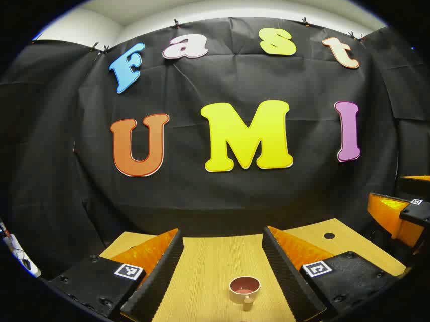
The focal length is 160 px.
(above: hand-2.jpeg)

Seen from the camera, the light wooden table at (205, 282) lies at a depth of 307 millimeters.
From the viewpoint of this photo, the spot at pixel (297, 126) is 588 millimeters away.
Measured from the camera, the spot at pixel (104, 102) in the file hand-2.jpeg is 643 millimeters away.
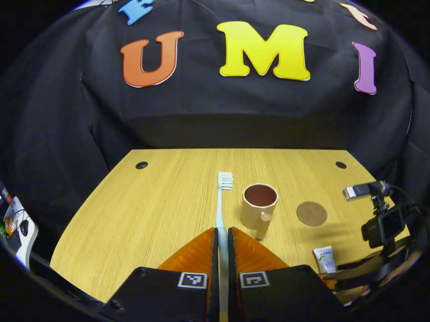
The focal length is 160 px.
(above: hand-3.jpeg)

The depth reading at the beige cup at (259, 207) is 297 millimeters.
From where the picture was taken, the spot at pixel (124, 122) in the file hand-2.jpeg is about 650 millimeters away.
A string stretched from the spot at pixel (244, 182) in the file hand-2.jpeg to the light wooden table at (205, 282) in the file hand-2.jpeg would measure 437 millimeters.
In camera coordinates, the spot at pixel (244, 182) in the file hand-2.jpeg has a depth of 624 millimeters.
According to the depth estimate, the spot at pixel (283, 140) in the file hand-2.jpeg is 586 millimeters from the camera.
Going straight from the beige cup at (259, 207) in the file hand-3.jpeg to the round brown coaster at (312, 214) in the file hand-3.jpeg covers 206 millimeters.
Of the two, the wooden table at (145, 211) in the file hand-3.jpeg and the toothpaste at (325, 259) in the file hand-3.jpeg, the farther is the wooden table.
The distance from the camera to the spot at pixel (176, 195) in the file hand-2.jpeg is 634 millimeters.
